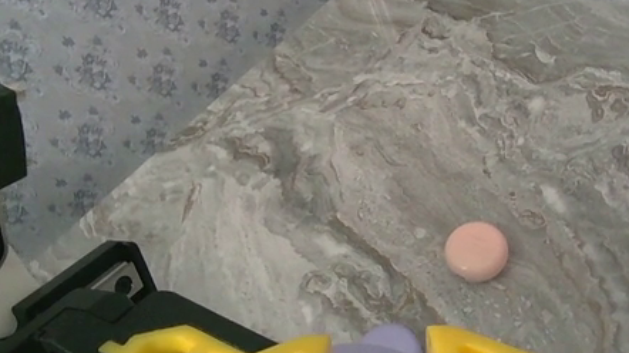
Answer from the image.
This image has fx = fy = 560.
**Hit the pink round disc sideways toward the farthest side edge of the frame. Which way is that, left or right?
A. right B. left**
B

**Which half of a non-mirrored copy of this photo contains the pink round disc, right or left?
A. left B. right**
B

